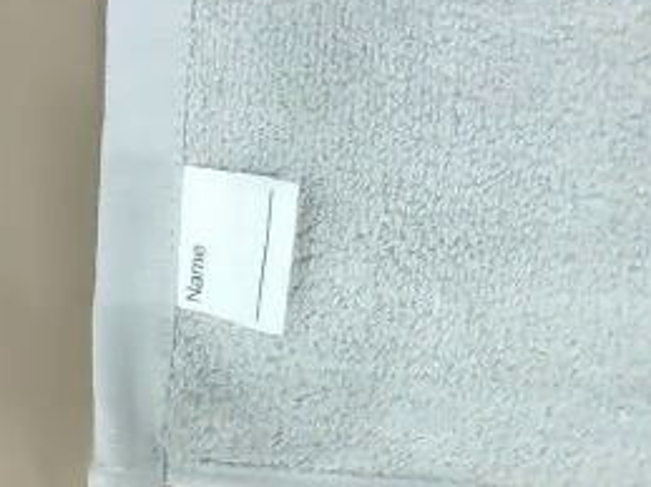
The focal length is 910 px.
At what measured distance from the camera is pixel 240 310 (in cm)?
19.8

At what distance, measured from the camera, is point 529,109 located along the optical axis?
18.9 centimetres

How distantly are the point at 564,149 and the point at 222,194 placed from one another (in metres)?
0.074

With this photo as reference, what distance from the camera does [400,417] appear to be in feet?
0.675

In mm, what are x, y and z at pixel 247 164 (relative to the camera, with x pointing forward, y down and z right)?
(191, -17, -16)

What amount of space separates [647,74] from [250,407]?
115 millimetres

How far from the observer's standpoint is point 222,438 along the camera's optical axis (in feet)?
0.674

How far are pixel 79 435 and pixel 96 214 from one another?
54mm

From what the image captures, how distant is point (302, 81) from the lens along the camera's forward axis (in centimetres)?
18.7

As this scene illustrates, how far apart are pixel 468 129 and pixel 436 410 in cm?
6.4

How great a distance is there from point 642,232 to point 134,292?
11.4 centimetres

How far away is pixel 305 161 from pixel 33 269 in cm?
6.5

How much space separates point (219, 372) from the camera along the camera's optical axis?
0.662 feet

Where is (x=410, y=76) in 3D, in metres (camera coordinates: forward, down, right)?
(0.187, -0.035, 0.018)

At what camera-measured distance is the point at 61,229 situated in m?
0.193

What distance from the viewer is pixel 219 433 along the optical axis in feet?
0.674

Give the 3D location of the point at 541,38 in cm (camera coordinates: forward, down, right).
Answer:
(18.6, -4.3, 4.6)

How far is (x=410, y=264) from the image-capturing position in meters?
0.197
